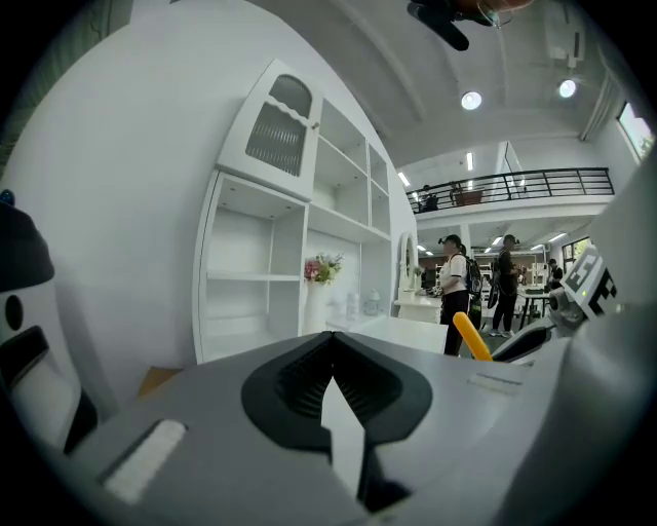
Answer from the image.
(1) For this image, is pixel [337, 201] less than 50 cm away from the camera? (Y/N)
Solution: N
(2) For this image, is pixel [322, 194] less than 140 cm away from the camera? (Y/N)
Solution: Y
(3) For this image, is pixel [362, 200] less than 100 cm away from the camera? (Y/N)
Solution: Y
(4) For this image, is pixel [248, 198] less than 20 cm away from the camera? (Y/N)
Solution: N
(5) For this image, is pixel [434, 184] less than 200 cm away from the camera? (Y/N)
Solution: N
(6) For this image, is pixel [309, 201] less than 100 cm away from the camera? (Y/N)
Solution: Y
